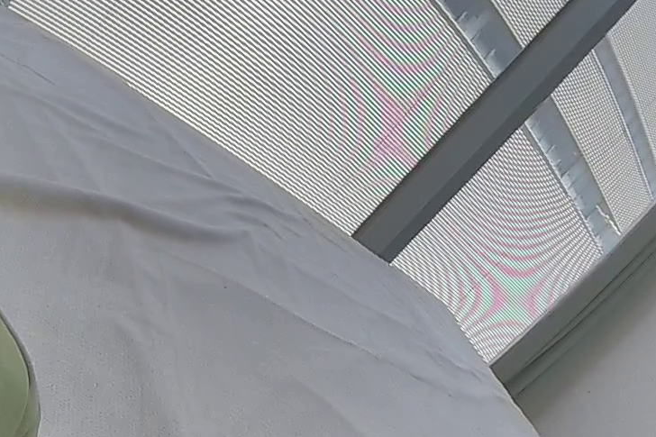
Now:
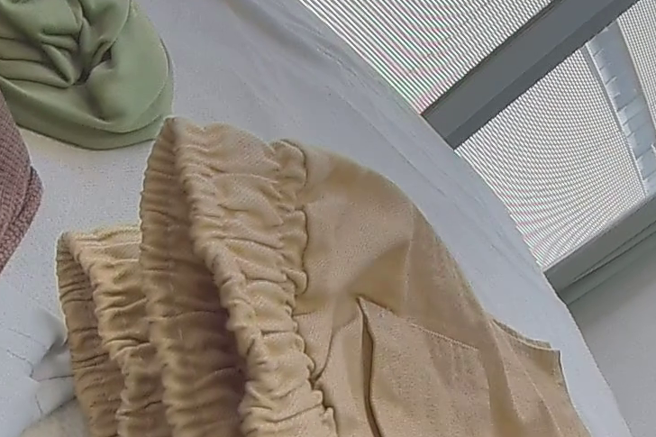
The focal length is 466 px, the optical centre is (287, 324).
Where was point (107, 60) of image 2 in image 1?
out of view
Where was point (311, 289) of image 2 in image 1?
out of view
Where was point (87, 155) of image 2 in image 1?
out of view
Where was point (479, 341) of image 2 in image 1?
out of view
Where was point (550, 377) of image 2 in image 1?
out of view
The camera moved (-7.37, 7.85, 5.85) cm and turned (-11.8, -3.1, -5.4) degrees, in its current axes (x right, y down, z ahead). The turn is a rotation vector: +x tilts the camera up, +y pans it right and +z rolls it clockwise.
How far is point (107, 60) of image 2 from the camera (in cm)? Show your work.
In image 1: out of view, so can't triangulate
Estimated depth: about 14.3 cm
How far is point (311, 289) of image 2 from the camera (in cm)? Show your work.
In image 1: out of view, so can't triangulate
Estimated depth: about 10.5 cm
